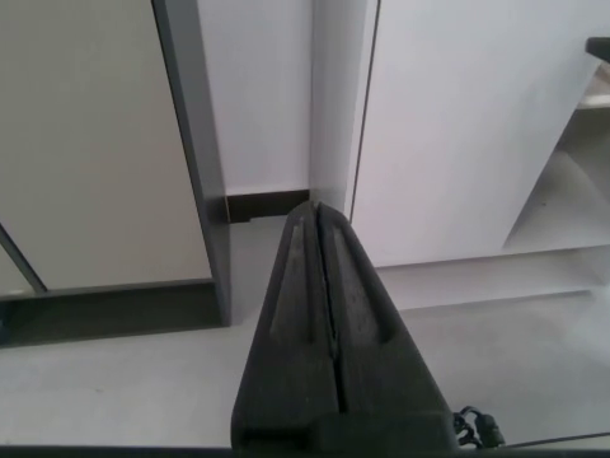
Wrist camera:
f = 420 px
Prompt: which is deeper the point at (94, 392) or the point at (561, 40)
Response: The more distant is the point at (94, 392).

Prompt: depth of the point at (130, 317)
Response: Roughly 77 cm from the viewpoint.

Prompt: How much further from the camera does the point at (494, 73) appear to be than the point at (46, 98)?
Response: 8 cm more distance.

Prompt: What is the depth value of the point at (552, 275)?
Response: 90 cm from the camera.

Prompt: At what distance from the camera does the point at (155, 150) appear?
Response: Close to 49 cm.

